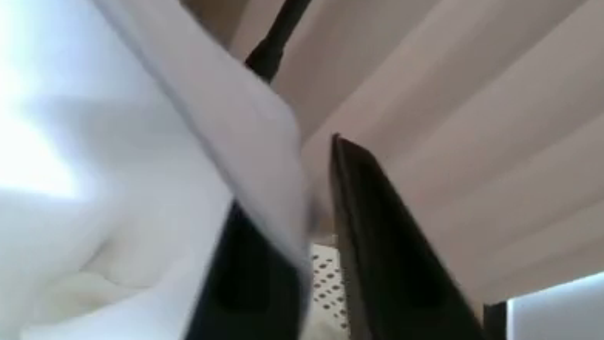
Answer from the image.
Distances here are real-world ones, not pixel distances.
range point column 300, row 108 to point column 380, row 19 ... 26.3 centimetres
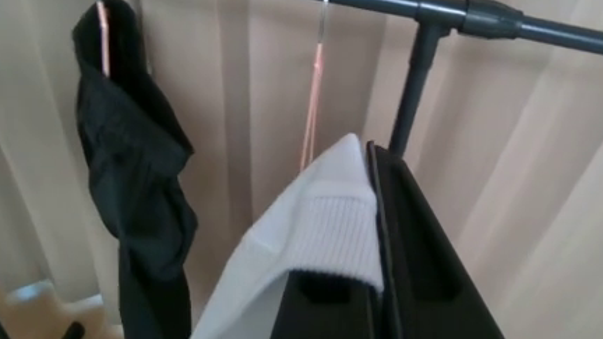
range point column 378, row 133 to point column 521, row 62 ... 25.7 centimetres
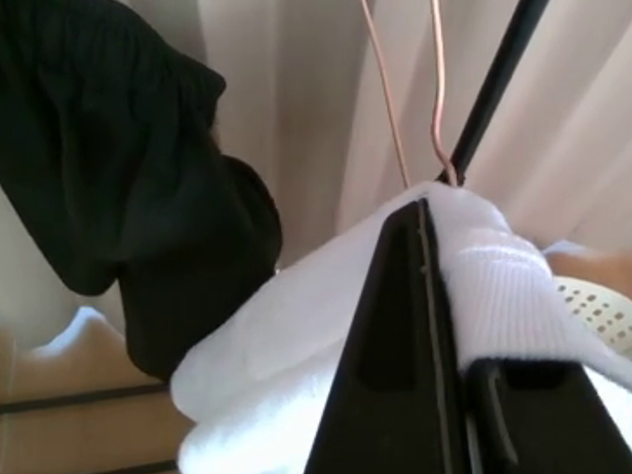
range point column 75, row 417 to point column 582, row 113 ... 117.7 centimetres
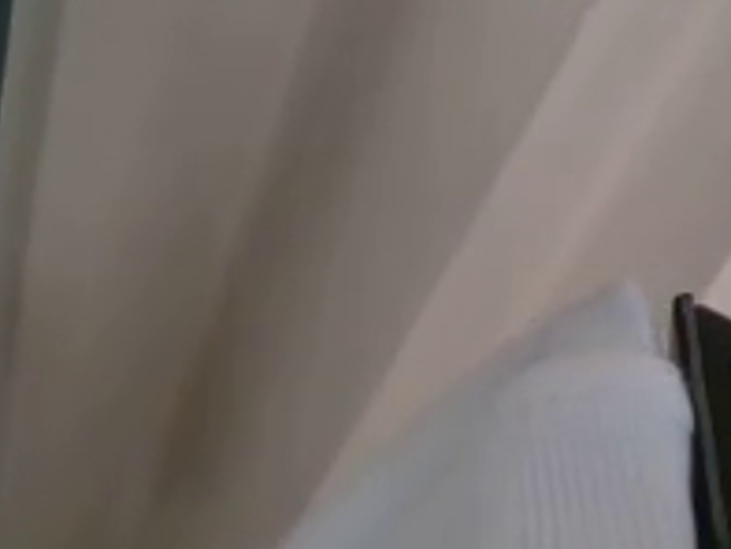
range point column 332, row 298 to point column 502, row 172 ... 17.3 centimetres
